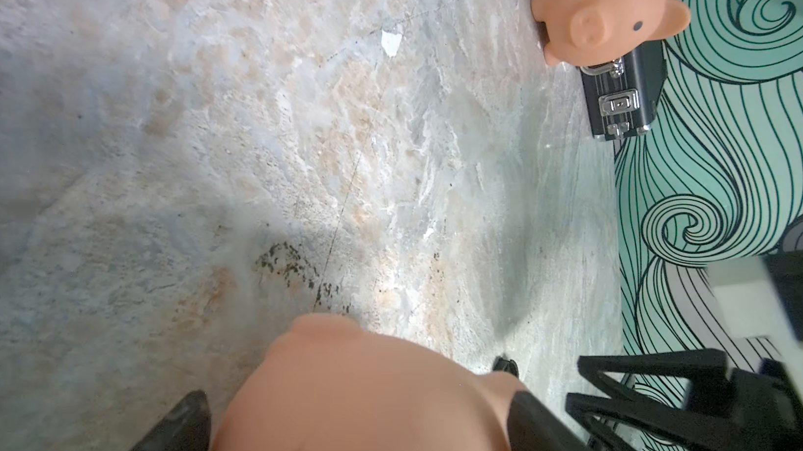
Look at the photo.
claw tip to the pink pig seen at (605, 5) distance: 37 cm
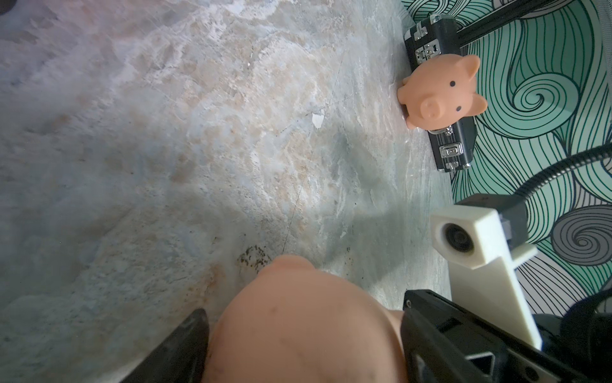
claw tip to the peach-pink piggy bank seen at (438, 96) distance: 37 cm
